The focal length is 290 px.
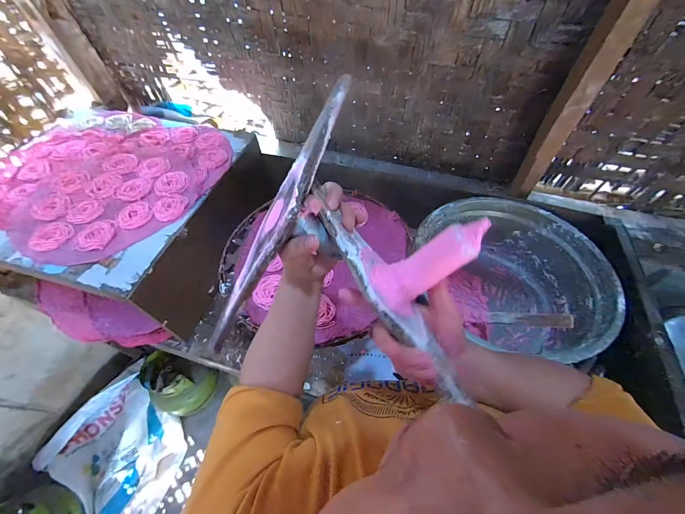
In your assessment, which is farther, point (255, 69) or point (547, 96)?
point (255, 69)

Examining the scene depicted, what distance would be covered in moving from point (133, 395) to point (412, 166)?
1.48 meters

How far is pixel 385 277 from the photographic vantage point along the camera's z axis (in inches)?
10.73

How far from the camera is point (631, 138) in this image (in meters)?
0.68

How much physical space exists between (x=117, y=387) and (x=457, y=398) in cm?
152.3

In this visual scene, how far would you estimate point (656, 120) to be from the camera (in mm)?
636

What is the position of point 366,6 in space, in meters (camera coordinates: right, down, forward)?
(0.052, -0.548, 0.630)

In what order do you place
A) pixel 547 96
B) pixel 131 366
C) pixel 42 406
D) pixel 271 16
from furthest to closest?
pixel 131 366 → pixel 42 406 → pixel 271 16 → pixel 547 96

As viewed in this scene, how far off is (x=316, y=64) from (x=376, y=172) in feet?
1.15

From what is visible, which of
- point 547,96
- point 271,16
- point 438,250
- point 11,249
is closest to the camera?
point 438,250

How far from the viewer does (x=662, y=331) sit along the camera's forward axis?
0.50 metres

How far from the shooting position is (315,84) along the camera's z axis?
82.2 cm

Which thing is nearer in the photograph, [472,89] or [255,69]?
[472,89]

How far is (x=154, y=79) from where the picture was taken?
3.443 feet

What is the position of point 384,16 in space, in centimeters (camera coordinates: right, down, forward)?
(9.2, -52.9, 63.4)

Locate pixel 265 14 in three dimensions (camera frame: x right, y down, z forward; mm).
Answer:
(-192, -608, 723)

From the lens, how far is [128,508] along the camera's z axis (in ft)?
3.55

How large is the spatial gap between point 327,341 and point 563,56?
0.74 meters

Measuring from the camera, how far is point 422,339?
27.4 centimetres

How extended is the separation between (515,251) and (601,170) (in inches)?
12.08

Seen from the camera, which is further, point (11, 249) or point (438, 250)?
point (11, 249)

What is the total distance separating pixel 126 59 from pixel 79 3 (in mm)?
161

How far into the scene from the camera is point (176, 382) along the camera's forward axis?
43.21 inches
